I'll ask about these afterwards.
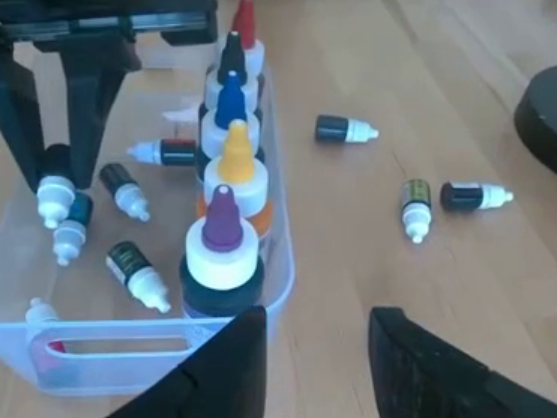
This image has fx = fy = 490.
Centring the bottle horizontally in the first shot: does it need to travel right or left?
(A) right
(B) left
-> (A) right
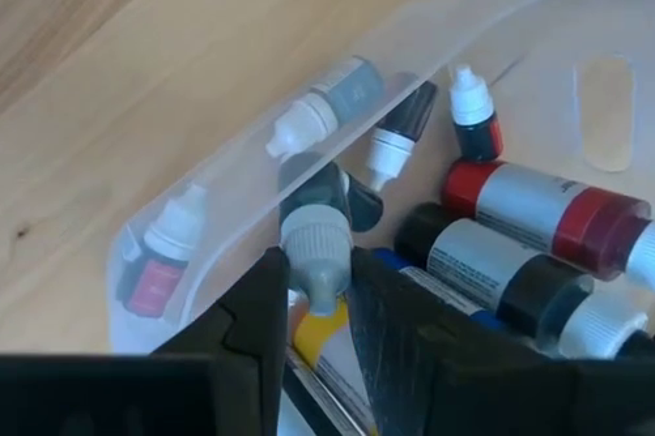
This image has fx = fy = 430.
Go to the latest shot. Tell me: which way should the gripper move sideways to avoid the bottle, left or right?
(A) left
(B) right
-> (A) left
